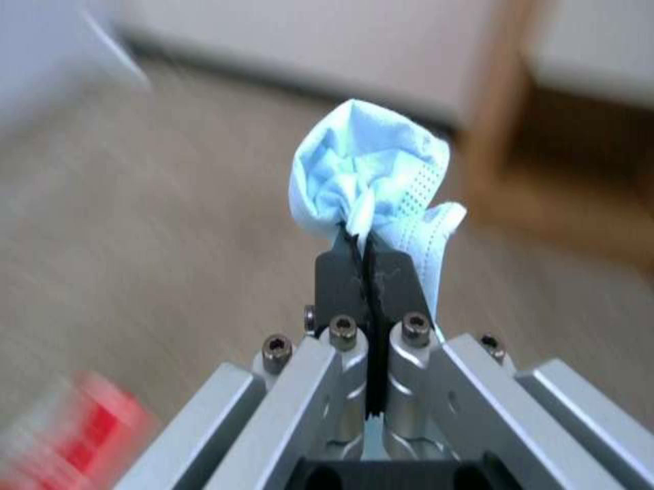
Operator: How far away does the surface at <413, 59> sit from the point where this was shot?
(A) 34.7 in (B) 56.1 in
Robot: (A)
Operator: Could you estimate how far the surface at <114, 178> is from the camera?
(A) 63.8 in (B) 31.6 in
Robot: (B)
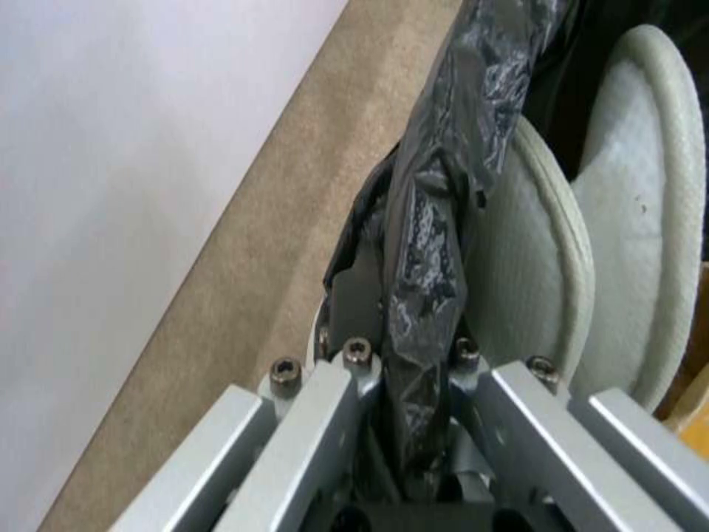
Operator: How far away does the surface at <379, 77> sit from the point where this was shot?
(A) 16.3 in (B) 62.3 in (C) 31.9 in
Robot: (C)
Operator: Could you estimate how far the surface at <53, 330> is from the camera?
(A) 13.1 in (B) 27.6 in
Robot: (A)
